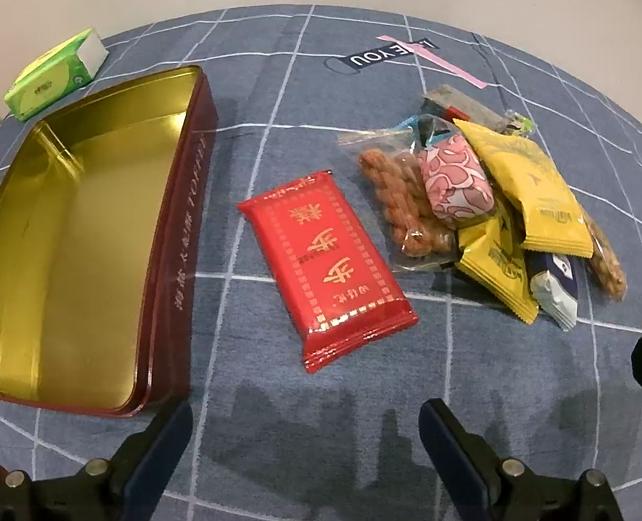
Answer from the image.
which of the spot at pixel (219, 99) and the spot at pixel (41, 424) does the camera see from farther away The spot at pixel (219, 99).
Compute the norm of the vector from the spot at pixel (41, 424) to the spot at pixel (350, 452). About 0.200 m.
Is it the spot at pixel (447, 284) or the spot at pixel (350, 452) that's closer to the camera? The spot at pixel (350, 452).
